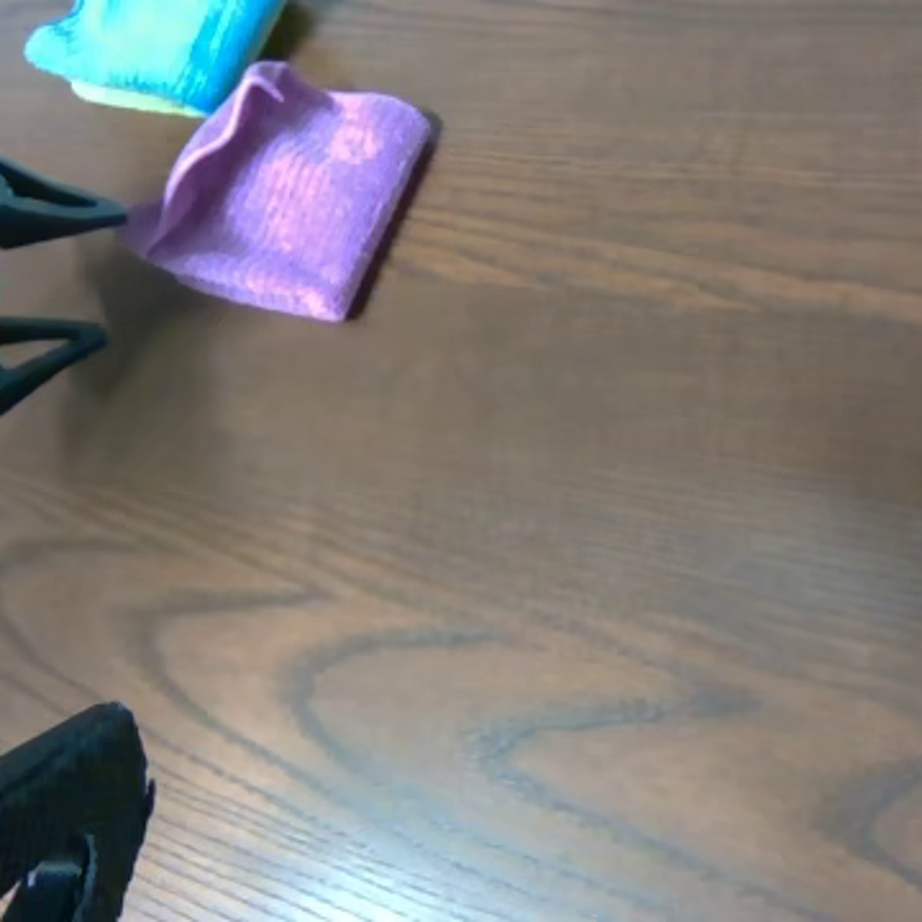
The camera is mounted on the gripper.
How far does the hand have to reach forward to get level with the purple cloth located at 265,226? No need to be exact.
40 centimeters.
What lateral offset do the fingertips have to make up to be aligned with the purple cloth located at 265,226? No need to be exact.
Left: 15 centimeters.
